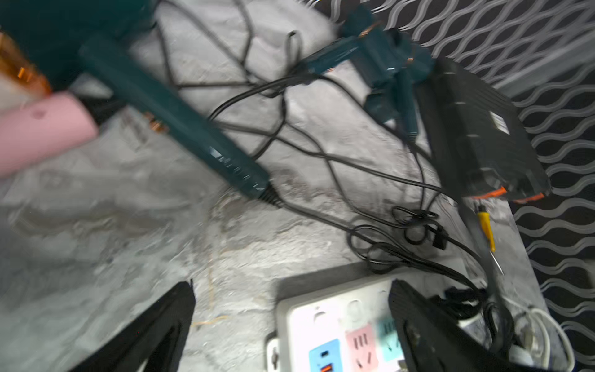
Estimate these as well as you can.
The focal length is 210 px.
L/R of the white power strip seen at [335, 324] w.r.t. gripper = right
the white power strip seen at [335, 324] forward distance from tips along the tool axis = 5 cm
